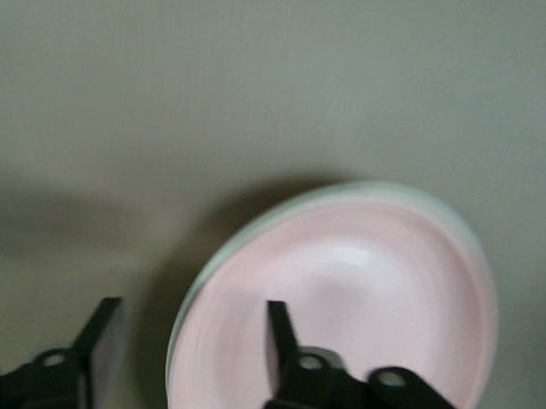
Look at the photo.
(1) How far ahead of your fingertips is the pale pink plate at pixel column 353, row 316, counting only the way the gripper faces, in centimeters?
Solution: 8.3 centimeters
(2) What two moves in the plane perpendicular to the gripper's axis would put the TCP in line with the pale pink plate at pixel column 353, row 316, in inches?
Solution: right by 3.4 inches; down by 1.1 inches
